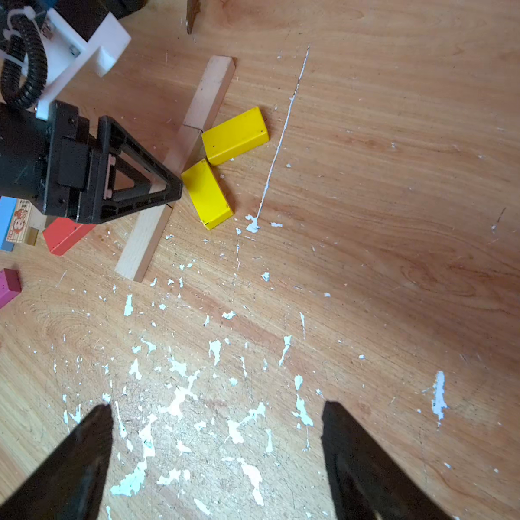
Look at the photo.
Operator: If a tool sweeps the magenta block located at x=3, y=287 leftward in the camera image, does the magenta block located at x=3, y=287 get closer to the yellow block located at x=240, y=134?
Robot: No
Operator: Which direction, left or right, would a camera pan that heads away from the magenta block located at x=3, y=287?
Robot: Right
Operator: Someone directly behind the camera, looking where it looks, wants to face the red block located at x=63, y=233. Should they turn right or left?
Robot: Left
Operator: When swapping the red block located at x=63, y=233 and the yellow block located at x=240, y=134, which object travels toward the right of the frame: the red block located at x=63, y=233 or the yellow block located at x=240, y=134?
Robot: The red block
